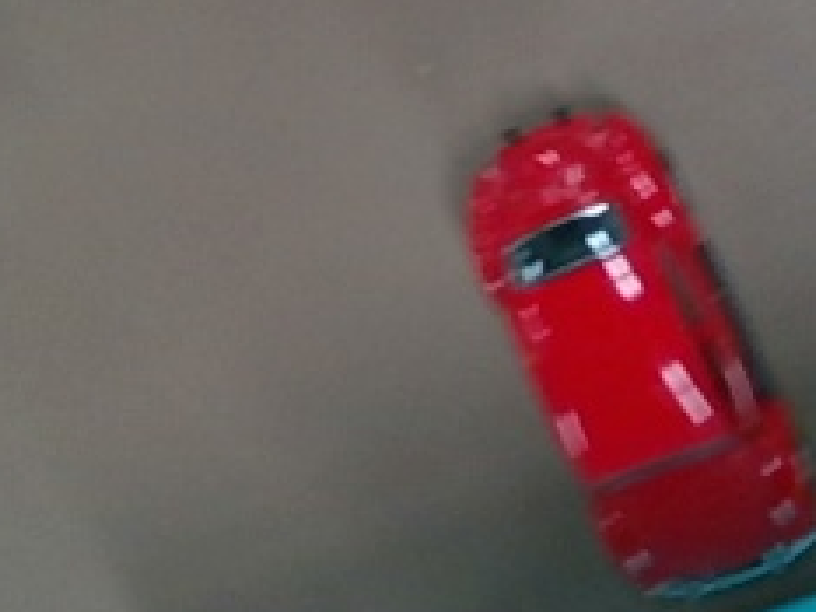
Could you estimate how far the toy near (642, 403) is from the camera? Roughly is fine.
Roughly 10 in from the viewpoint.
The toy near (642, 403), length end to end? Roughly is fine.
Around 4 in, longest side.
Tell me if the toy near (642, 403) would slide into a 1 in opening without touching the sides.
No
